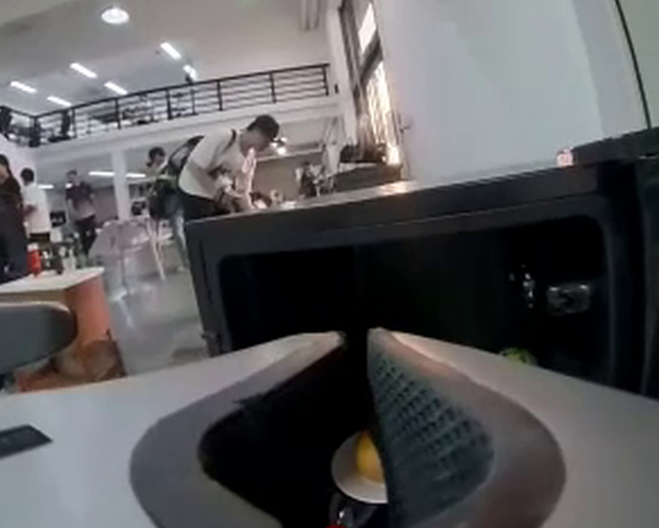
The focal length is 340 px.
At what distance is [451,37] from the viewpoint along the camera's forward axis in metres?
1.790

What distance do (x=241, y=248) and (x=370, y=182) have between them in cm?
229.1

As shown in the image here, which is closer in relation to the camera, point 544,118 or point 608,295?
point 608,295

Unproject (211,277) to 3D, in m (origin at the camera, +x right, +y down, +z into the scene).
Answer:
(-0.117, 0.016, 0.343)

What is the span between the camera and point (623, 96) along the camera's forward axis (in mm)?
914

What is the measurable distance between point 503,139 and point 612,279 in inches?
68.29

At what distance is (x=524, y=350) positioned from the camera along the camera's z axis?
0.541 metres

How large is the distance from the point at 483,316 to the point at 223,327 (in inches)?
16.76

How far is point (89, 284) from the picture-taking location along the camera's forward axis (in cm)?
199.9

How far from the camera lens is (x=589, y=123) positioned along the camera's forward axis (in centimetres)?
100.9

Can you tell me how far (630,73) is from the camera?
890 mm

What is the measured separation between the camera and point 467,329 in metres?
0.587

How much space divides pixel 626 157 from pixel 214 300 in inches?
14.32

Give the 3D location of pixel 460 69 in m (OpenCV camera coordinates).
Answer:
(0.834, -1.193, 1.818)

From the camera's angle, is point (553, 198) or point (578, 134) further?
point (578, 134)

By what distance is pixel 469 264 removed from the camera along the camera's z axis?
0.553 meters

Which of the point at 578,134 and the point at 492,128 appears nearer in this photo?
the point at 578,134

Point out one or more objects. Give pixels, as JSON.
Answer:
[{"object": "plate", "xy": [347, 470]}]
